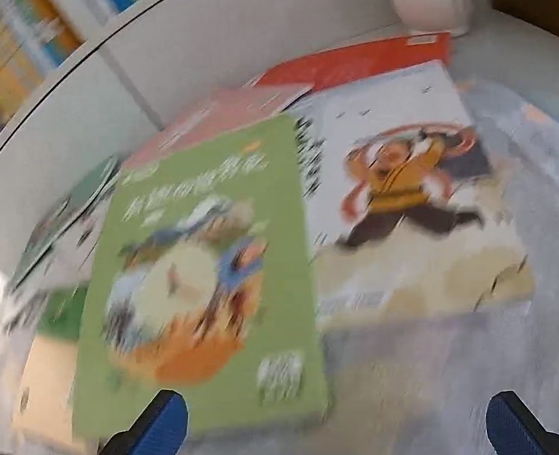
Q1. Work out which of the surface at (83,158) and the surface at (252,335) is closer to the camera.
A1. The surface at (252,335)

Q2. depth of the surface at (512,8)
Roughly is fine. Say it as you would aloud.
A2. Three hundred eighteen millimetres

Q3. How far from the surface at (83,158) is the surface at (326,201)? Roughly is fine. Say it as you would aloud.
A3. Four hundred sixty millimetres

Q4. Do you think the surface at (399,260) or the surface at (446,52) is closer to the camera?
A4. The surface at (399,260)

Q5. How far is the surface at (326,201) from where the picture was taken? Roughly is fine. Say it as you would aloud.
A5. Two hundred thirteen millimetres

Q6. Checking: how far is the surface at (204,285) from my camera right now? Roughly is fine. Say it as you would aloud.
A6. Two hundred two millimetres

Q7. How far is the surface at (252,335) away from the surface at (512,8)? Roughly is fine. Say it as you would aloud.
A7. Four hundred seventy-three millimetres

